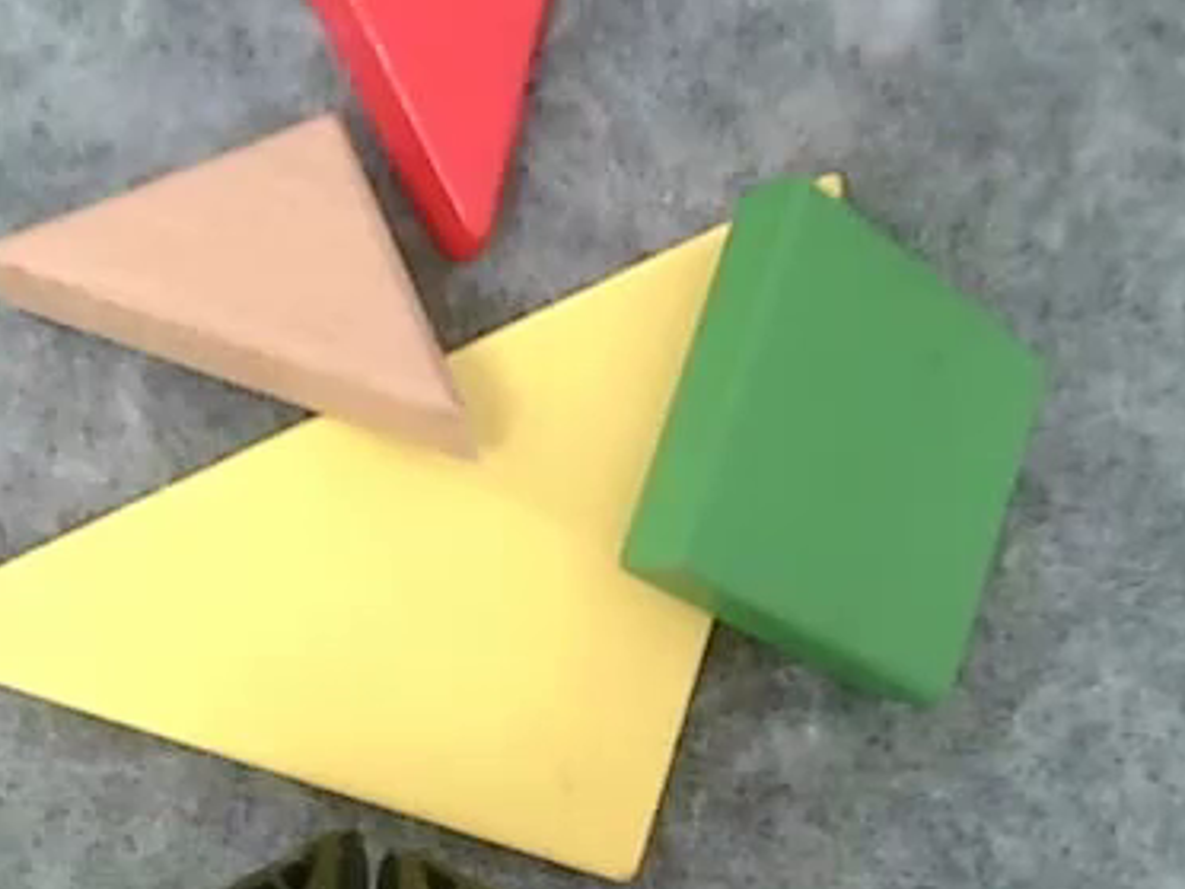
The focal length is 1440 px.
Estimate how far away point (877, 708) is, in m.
0.136
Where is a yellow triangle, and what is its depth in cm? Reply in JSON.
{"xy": [358, 613], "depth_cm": 12.7}
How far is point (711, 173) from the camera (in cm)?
13.5
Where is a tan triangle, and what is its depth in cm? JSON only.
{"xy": [234, 278], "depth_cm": 12.2}
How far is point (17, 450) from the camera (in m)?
0.130
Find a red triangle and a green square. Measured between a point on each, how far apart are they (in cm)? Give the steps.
Red triangle: at (438, 4), depth ~ 12.8 cm
Green square: at (833, 441), depth ~ 12.4 cm
Difference in the image plane ~ 5.2 cm
Depth difference = 12.8 - 12.4 = 0.4 cm
Straight-line distance = sqrt(difference in the image plane**2 + depth difference**2) = sqrt(5.2**2 + 0.4**2) = 5.2 cm
